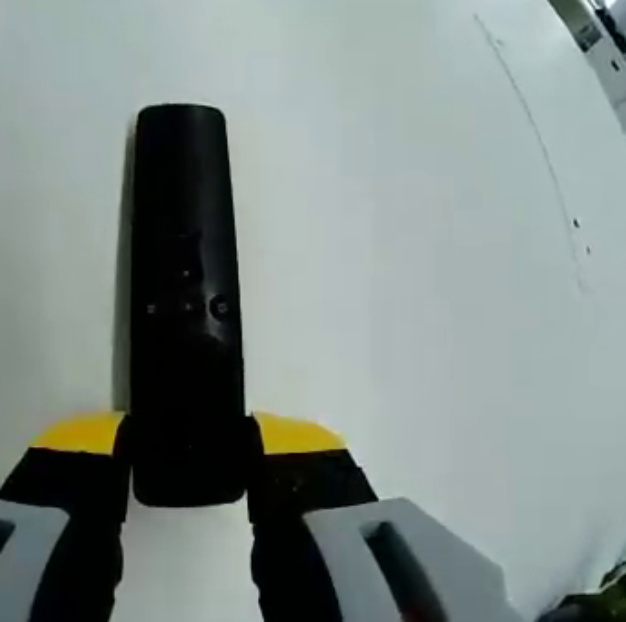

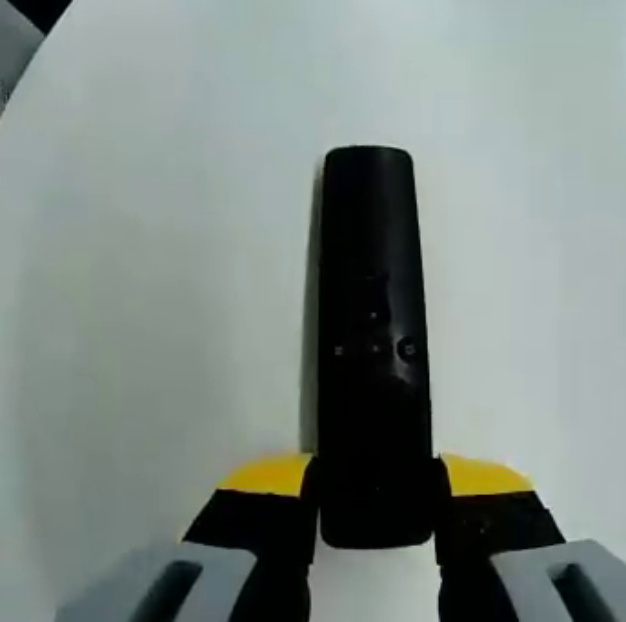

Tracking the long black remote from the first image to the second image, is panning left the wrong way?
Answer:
yes
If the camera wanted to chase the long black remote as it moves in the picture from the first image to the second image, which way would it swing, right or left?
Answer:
right
